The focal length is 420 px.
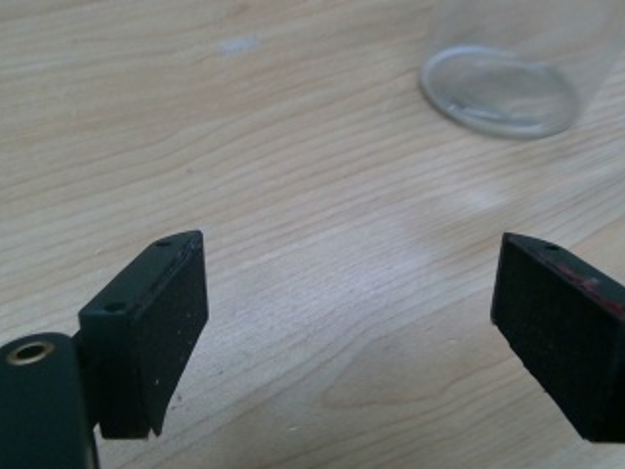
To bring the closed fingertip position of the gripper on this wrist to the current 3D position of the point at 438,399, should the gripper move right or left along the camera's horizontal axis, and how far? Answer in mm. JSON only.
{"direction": "right", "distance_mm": 26}

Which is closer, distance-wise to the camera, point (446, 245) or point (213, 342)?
point (213, 342)

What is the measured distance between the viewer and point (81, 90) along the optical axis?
201 mm

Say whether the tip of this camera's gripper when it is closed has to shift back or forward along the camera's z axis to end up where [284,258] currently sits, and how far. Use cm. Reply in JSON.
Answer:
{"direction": "forward", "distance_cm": 3.5}

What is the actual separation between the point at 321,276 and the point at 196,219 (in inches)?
2.05

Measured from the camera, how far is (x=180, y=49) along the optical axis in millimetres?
221

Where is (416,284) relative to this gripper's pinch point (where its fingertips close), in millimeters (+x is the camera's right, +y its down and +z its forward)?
(25, 10, 30)

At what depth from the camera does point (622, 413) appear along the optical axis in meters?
0.067

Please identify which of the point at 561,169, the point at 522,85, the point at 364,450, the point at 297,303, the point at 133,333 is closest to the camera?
the point at 133,333

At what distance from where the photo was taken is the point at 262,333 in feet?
0.432

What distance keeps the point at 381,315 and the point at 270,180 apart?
7.0 centimetres

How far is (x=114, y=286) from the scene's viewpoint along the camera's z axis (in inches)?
2.82

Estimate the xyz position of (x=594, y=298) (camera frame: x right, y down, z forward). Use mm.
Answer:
(46, 10, 69)

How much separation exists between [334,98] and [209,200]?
8.0 cm

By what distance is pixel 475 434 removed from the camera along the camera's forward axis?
115 mm

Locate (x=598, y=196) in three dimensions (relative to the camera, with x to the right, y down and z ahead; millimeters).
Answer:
(113, -15, 166)

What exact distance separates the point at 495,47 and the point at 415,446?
0.581 ft

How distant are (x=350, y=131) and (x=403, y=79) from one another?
0.048 metres

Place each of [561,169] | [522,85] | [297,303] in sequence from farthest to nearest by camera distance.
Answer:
[522,85]
[561,169]
[297,303]

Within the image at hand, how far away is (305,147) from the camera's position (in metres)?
0.180

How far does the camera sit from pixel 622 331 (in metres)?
0.064

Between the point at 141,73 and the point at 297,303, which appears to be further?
the point at 141,73

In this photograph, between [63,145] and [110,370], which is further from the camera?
[63,145]

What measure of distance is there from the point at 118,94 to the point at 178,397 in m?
0.148

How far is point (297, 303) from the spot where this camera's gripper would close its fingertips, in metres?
0.033

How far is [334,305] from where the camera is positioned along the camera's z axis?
137 mm

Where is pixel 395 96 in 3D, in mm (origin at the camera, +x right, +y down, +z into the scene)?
(40, -66, 201)
